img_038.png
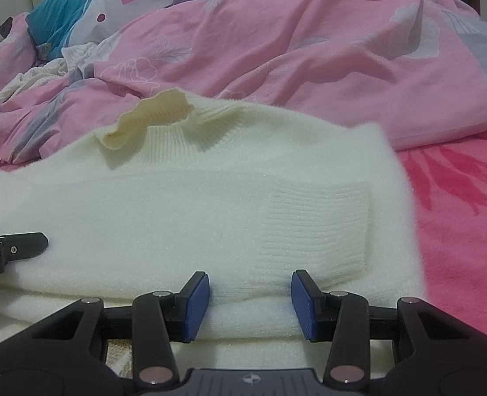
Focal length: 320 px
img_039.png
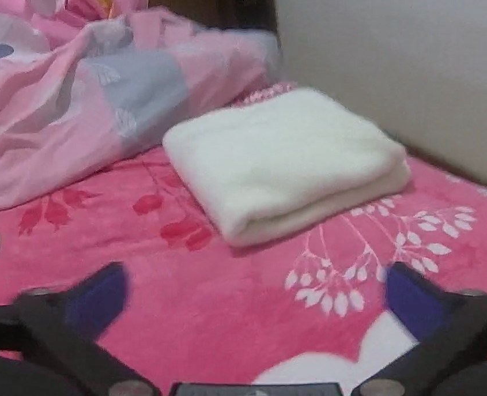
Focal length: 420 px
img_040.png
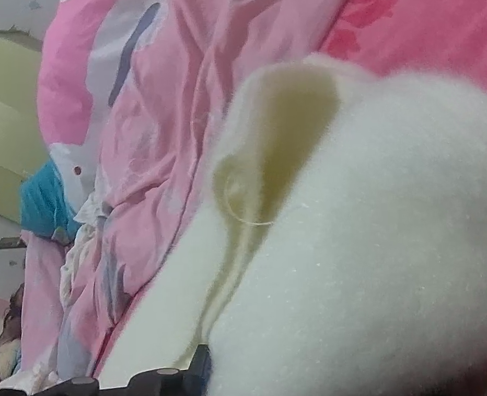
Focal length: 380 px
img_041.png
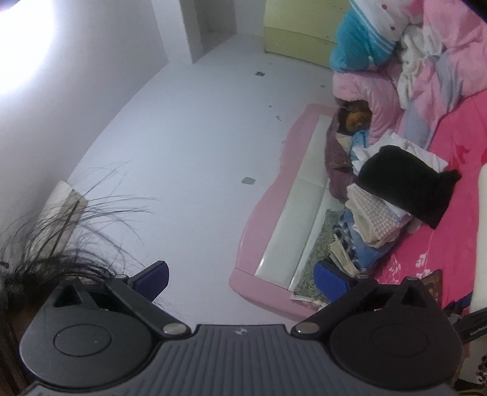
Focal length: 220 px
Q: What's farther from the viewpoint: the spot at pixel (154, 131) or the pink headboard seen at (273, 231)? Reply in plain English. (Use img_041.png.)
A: The spot at pixel (154, 131) is further away.
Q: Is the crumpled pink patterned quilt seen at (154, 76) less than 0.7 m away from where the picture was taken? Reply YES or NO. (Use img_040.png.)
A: YES
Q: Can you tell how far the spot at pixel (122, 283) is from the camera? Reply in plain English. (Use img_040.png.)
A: I'd estimate 0.599 m.
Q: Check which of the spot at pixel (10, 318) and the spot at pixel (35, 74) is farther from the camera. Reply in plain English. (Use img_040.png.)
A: The spot at pixel (35, 74) is further away.
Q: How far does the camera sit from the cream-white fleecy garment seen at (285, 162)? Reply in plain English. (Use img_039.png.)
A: 0.438 m or so.
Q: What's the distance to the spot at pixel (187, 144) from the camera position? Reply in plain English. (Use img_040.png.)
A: Looks like 0.484 m.
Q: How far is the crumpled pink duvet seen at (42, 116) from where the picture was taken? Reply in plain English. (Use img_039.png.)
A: About 0.627 m.
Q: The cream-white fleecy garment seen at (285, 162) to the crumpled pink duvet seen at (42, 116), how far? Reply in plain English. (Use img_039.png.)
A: Estimated: 0.417 m.
